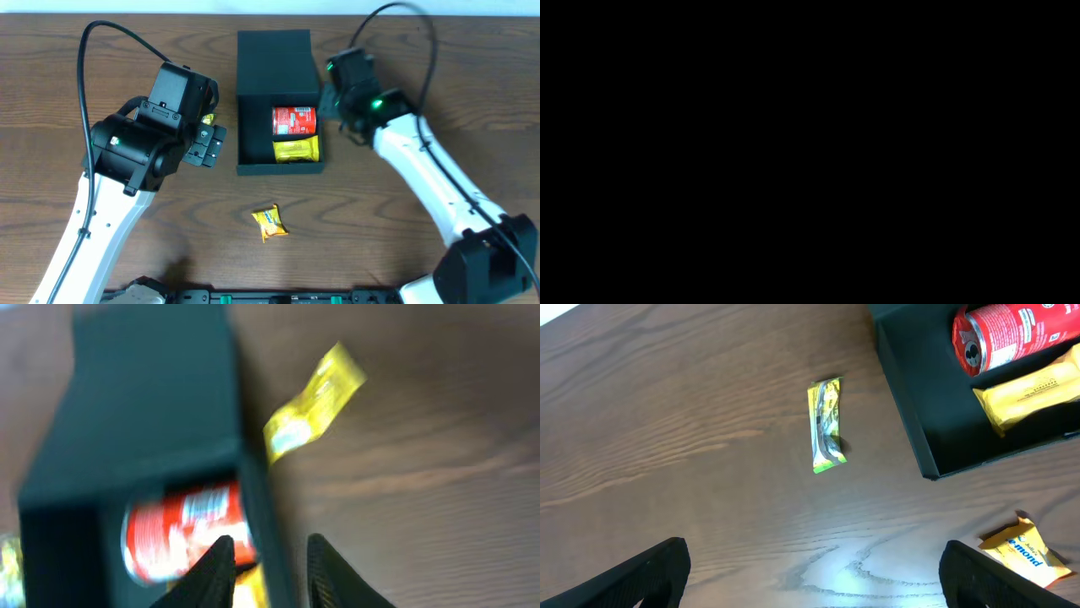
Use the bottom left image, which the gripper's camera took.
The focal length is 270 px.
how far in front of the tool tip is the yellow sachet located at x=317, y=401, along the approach 17.1 centimetres.
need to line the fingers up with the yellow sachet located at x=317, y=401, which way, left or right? Right.
